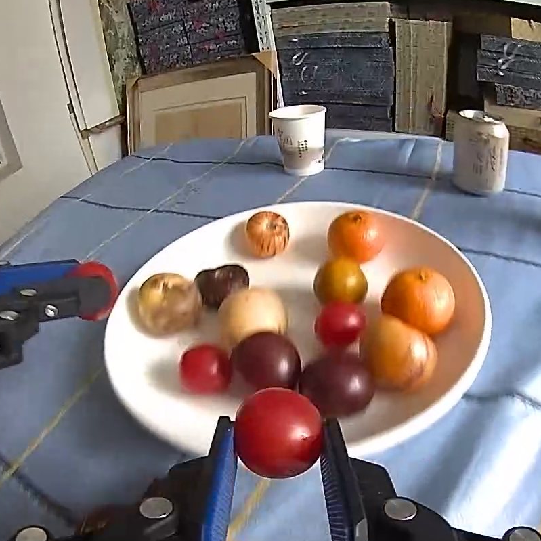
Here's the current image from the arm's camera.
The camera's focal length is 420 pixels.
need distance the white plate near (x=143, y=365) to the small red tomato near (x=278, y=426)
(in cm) 17.5 centimeters
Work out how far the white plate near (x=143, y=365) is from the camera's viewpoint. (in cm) 26.2 centimeters
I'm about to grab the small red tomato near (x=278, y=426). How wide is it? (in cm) 2.5 centimeters
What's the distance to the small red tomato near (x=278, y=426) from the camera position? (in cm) 11.2 centimeters
